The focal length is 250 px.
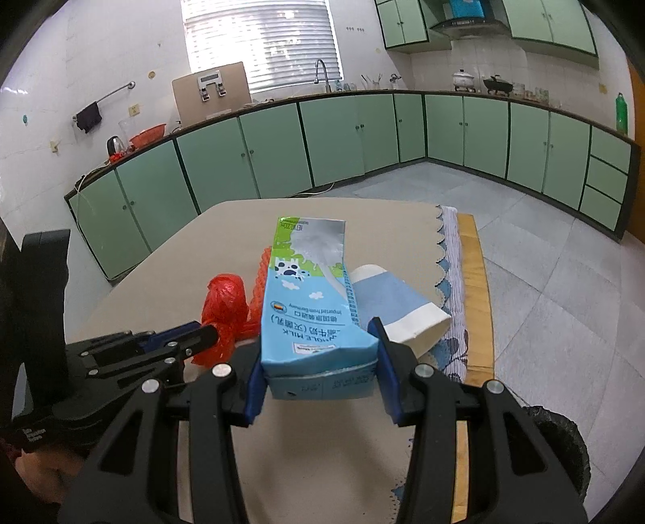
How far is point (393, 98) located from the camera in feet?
5.739

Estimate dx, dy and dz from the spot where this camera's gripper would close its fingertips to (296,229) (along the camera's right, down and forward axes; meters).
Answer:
(-0.020, -0.059, 0.035)

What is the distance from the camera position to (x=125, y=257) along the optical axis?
130.5 centimetres

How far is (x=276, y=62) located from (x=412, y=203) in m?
2.142

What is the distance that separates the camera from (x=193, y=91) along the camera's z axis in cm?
121.6

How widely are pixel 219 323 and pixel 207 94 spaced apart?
5.870 feet

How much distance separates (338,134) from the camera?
1.701 meters

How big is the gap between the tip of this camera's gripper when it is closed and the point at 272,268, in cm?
4.8

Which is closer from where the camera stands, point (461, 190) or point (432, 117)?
point (461, 190)

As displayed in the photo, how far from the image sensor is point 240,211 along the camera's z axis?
1.576 feet

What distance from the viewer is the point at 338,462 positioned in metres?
0.119

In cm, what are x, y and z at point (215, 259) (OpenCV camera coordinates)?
(-16.3, -0.6, 34.5)

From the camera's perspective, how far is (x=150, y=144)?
1097 mm

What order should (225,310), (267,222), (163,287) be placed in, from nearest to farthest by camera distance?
(225,310) < (163,287) < (267,222)

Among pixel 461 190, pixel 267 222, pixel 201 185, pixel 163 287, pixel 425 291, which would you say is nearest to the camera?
pixel 425 291

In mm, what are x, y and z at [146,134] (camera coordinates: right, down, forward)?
(-1069, -776, 1047)

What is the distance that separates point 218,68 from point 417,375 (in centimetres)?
196.9

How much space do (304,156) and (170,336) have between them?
5.663 ft

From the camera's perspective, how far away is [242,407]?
2.49 inches

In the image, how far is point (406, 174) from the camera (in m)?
1.991

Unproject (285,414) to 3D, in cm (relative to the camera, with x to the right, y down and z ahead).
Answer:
(-2.8, 10.9, 15.2)

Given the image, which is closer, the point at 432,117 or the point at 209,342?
the point at 209,342

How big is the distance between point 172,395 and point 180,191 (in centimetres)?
163.3

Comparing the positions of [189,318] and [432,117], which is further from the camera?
[432,117]

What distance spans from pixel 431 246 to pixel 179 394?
0.944ft

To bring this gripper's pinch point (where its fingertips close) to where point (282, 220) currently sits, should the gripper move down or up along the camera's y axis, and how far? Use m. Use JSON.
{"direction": "up", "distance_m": 0.066}

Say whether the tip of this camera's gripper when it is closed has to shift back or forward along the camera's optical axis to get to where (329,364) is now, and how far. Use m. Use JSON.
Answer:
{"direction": "back", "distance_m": 0.037}
